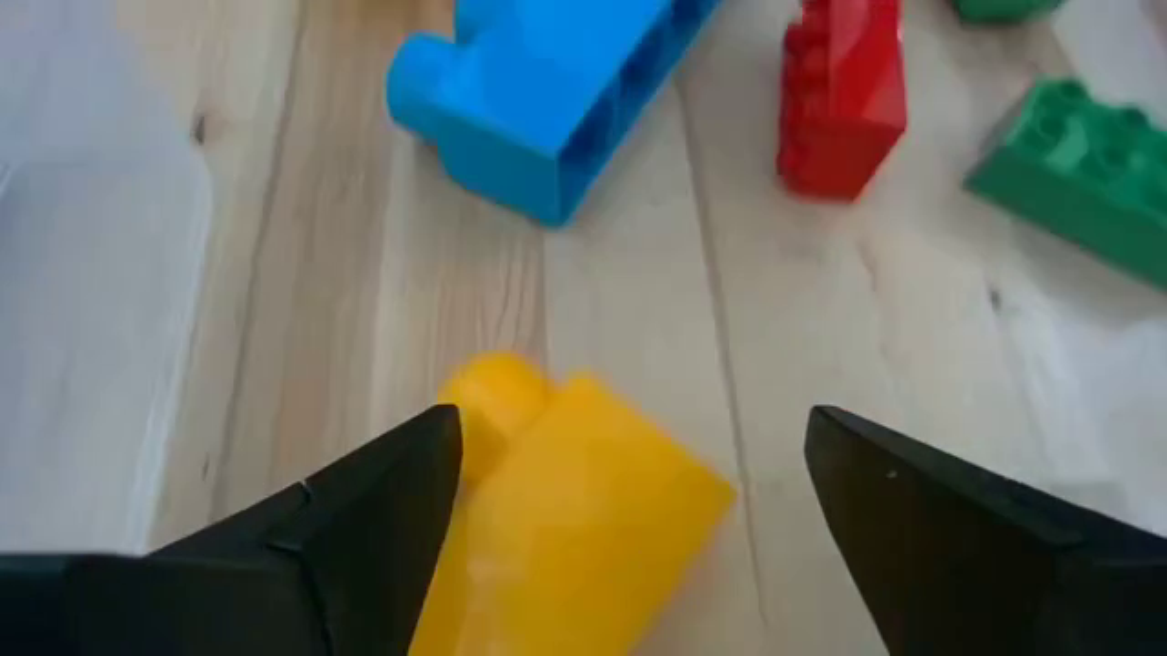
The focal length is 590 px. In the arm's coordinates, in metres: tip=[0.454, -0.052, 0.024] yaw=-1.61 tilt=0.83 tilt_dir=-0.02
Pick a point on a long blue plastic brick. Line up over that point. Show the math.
Long blue plastic brick: pixel (524, 97)
Where the gripper would land: (641, 437)
Offset right in the picture ≈ -0.025 m
Offset up in the picture ≈ 0.085 m
Picture right, in the arm's axes = (cos(yaw), sin(yaw)) = (cos(-1.61), sin(-1.61)) = (-0.039, -0.999)
Picture up, in the arm's axes = (-sin(yaw), cos(yaw)) = (0.999, -0.039)
Move = offset right × picture right + offset up × picture up = -0.025 × (-0.039, -0.999) + 0.085 × (0.999, -0.039) = (0.086, 0.022) m
Goal = tip + move = (0.454, -0.052) + (0.086, 0.022) = (0.540, -0.030) m
Length of the move = √(0.086² + 0.022²) = 0.089 m
Lined up already (within 0.02 m)? 0.089 ≥ 0.02, so no
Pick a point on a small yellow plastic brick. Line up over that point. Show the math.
Small yellow plastic brick: pixel (589, 516)
Where the gripper would land: (641, 437)
Offset right in the picture ≈ -0.009 m
Offset up in the picture ≈ -0.014 m
Picture right, in the arm's axes = (cos(yaw), sin(yaw)) = (cos(-1.61), sin(-1.61)) = (-0.039, -0.999)
Picture up, in the arm's axes = (-sin(yaw), cos(yaw)) = (0.999, -0.039)
Move = offset right × picture right + offset up × picture up = -0.009 × (-0.039, -0.999) + (-0.014) × (0.999, -0.039) = (-0.014, 0.010) m
Goal = tip + move = (0.454, -0.052) + (-0.014, 0.010) = (0.440, -0.042) m
Length of the move = √((-0.014)² + 0.010²) = 0.017 m
Lined up already (within 0.02 m)? 0.017 < 0.02, so yes
